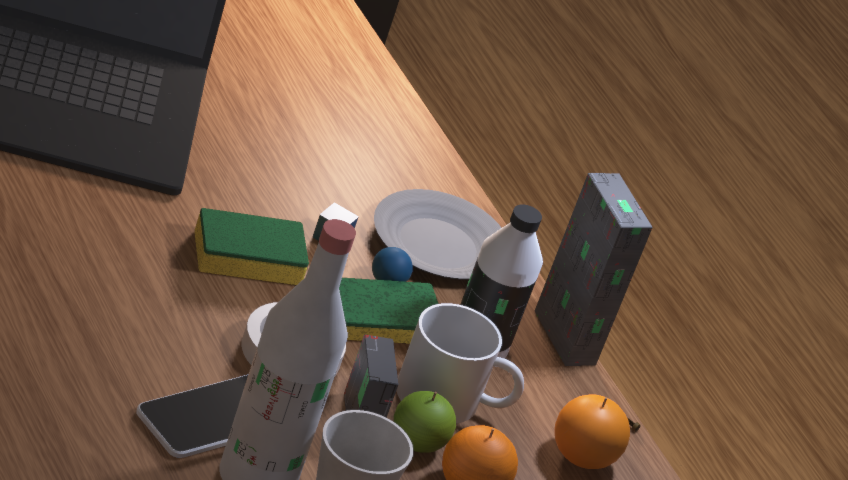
**Which object, the surface at [603, 112] or the box at pixel [372, 377], has more distance to the camera?**
the surface at [603, 112]

**Estimate the camera's range to the bottle at pixel [506, 274].**
10 ft

**Guess how far the sponge at pixel [251, 246] is from the lens.**
10 ft

**The bottle at pixel [506, 274] to the sponge at pixel [251, 246], how far?**
1 ft

